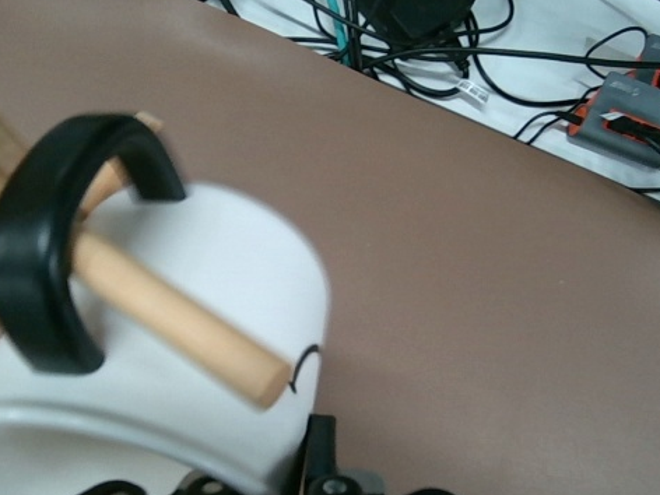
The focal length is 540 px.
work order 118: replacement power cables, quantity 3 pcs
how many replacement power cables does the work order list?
it lists 3 pcs.
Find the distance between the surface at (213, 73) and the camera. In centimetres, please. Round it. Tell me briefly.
It's 47 cm away.
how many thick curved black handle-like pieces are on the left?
just one
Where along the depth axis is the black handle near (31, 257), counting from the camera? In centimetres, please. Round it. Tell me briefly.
Estimated at 10 cm.
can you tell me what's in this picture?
a blurry white object with a curved black piece and a wooden rod sits over a brown surface, with tangled cables and a grey and orange device behind it.
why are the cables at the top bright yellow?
they're mostly black, not yellow
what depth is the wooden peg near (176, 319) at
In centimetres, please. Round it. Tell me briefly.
Its depth is about 10 cm.
